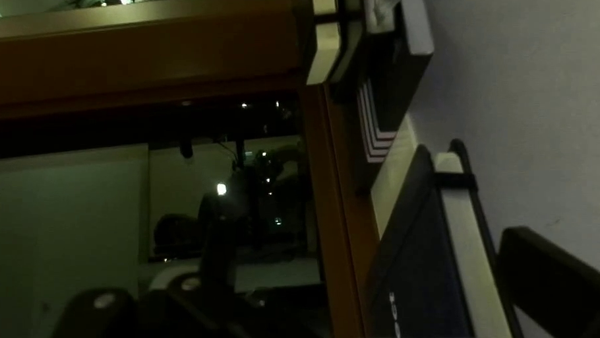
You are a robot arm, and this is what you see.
* **distance camera to pixel 331,276:** 42.1 centimetres.
* **camera-to-pixel 581,222 distance:** 24.1 centimetres.
* **z offset pixel 351,192 from pixel 328,33:** 13.9 centimetres.
* **pixel 128,68 distance from pixel 331,276:** 27.7 centimetres.
